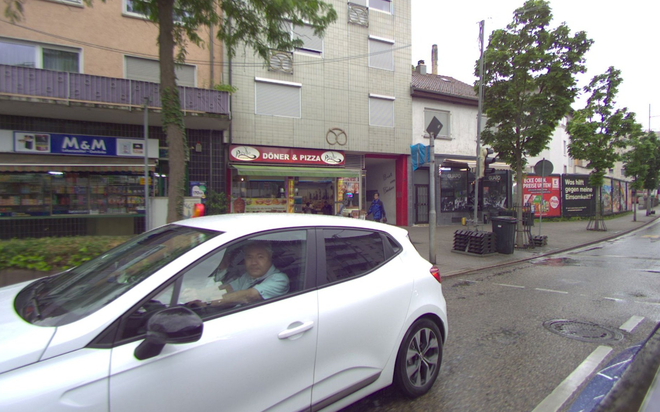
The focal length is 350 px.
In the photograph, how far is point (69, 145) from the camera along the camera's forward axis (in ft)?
39.1

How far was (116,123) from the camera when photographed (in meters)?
12.6

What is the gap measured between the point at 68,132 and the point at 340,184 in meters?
10.8

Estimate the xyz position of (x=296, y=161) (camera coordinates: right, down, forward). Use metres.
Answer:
(-1.49, -1.90, 15.51)

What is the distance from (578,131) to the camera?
17.4 metres

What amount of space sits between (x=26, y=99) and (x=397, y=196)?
15.5 meters

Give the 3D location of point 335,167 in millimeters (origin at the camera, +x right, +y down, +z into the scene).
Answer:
(240, -1751, 16231)

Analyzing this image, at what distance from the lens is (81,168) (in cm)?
1100

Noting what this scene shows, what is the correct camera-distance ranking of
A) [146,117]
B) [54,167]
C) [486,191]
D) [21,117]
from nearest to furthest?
[146,117], [54,167], [21,117], [486,191]

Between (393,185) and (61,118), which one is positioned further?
(393,185)

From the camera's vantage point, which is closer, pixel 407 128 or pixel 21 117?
pixel 21 117

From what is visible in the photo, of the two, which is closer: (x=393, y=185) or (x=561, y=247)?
(x=561, y=247)

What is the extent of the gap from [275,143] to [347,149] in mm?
3520

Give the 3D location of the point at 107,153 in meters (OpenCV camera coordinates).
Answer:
(-7.95, -1.79, 12.39)

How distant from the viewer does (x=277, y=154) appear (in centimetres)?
1515

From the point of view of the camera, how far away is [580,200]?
79.0 ft

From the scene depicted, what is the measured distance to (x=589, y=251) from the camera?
36.3 feet

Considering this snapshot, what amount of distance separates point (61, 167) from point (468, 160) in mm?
17808

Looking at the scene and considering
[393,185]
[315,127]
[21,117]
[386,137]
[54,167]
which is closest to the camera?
[54,167]

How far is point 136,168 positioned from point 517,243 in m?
13.2

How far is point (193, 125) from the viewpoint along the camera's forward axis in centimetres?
1339

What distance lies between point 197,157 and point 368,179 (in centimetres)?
1099

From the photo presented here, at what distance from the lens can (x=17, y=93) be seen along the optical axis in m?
10.3
